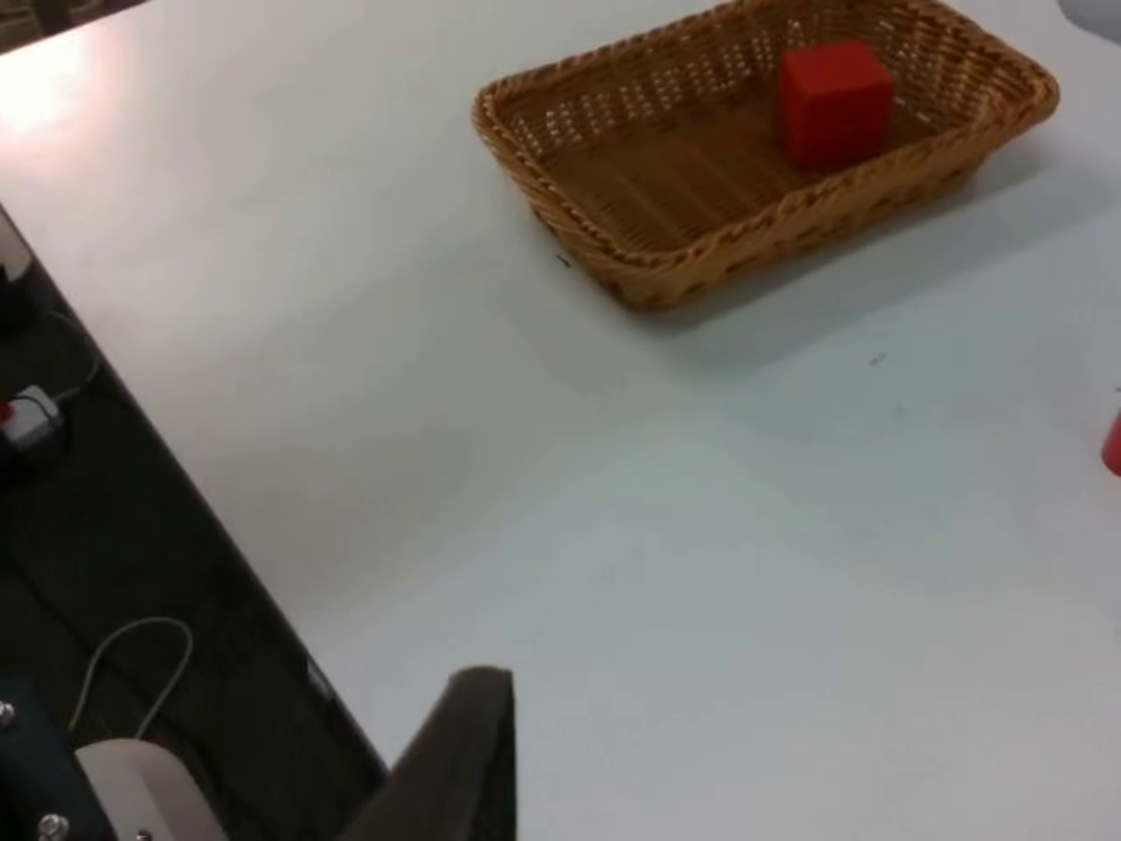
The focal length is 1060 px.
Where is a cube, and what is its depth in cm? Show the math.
Position in the image: (834, 104)
Opposite edges: (776, 106), (892, 106)
Apparent size = 892 - 776 = 116 px
True size ≈ 6.4 cm
Distance = focal length · true size / apparent size = 1060 · 6.4 / 116 = 58.5 cm
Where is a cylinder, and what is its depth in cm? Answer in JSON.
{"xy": [1111, 442], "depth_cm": 48.4}
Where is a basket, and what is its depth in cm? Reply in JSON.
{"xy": [543, 183], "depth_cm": 55.6}
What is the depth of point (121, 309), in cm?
60.4
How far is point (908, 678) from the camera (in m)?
0.426
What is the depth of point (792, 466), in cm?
50.1
